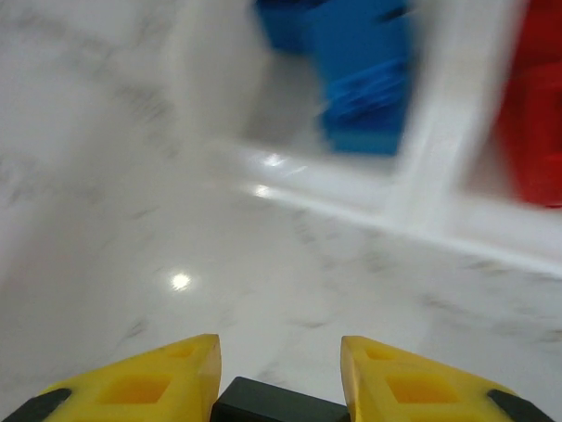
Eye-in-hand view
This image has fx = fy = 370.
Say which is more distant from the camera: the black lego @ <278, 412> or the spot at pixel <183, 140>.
the spot at pixel <183, 140>

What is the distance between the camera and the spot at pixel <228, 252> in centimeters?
about 21.7cm

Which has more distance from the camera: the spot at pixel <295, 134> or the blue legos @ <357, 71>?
the spot at pixel <295, 134>

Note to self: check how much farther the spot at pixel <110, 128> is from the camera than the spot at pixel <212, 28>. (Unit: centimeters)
about 8.3cm

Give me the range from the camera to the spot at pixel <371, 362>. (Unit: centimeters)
about 7.4cm

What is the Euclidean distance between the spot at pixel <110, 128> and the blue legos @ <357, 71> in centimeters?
about 18.5cm

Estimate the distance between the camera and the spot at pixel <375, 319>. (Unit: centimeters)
about 19.0cm

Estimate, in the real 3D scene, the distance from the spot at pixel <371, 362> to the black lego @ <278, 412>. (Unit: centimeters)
about 3.1cm

